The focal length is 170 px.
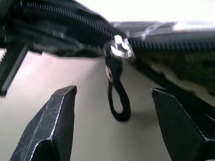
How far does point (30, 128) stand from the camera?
6.3 cm

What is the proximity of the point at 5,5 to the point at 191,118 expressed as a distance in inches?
4.87

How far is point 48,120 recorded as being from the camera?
65 mm

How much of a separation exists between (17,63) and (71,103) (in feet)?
0.22

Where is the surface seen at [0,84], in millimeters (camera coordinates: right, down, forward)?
(-79, 3, 124)

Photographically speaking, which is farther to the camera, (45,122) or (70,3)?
(70,3)

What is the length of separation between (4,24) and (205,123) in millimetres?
129

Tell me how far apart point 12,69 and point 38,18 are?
0.04 m

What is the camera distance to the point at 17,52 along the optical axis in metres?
0.12

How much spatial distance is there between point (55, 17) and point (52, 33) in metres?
0.01

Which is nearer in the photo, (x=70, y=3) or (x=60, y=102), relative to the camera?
(x=60, y=102)

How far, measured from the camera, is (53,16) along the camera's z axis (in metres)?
0.11

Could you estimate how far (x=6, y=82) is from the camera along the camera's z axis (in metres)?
0.13

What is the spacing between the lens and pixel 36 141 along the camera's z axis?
0.06m

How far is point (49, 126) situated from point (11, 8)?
93 mm

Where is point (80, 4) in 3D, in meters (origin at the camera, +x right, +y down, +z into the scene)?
(-0.017, -0.049, 0.108)

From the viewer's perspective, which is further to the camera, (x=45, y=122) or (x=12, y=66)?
(x=12, y=66)

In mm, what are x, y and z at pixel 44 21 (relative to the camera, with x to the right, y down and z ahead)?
(-43, -40, 112)

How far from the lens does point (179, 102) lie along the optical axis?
7.8cm

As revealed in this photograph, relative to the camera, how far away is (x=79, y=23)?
10.1cm

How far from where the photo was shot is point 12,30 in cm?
11.5
